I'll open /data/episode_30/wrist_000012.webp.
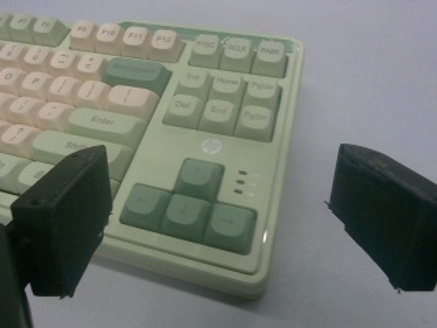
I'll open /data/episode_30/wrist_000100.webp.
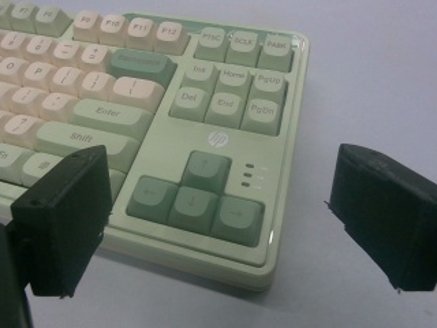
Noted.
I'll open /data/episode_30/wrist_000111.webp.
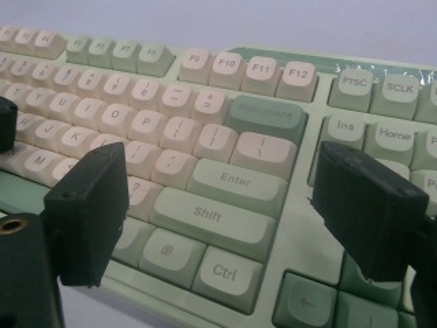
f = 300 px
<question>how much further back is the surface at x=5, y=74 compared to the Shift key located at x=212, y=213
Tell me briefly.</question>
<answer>Just about 6.7 cm.</answer>
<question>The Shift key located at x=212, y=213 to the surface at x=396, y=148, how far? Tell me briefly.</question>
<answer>Roughly 8.0 cm.</answer>
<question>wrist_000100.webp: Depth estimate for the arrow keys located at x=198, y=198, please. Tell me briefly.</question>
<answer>12.4 cm.</answer>
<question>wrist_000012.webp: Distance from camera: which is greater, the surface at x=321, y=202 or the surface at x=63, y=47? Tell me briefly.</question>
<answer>the surface at x=63, y=47</answer>
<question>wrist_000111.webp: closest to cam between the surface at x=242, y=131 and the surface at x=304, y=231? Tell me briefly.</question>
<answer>The surface at x=304, y=231 is nearer.</answer>
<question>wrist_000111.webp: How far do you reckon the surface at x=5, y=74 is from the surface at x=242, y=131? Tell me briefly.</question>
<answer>The distance is about 16.4 cm.</answer>
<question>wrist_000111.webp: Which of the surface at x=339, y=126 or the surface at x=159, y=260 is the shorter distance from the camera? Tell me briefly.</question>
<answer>The surface at x=159, y=260, I think.</answer>
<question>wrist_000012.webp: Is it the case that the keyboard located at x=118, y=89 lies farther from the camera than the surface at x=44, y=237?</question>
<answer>Yes</answer>
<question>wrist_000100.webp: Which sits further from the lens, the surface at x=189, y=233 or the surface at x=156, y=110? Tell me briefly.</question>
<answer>The surface at x=156, y=110, it's more distant.</answer>
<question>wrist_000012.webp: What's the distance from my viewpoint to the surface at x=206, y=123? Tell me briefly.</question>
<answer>15.1 cm from the camera.</answer>
